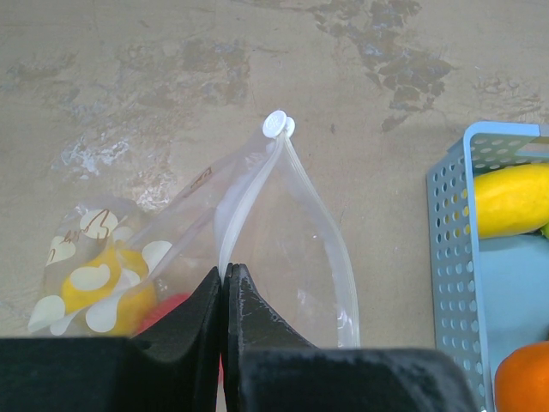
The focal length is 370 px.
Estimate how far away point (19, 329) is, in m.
0.329
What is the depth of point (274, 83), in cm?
39.6
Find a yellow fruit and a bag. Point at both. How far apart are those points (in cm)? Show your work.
Yellow fruit: pixel (521, 192), depth ~ 31.7 cm
Bag: pixel (179, 239), depth ~ 33.9 cm
Difference across the image ~ 30.3 cm
Depth difference = 33.9 - 31.7 = 2.2 cm
Total distance = sqrt(difference across the image**2 + depth difference**2) = sqrt(30.3**2 + 2.2**2) = 30.4 cm
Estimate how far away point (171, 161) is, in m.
0.371
